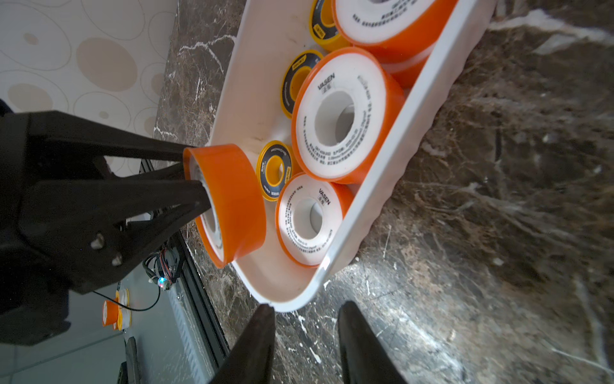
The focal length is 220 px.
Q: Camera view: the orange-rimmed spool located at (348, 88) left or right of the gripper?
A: right
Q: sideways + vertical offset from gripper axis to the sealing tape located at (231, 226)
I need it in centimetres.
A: left: 3.9 cm, up: 2.3 cm
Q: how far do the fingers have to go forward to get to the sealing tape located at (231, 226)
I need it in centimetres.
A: around 2.9 cm
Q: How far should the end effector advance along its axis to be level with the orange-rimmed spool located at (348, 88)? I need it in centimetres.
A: around 7.1 cm
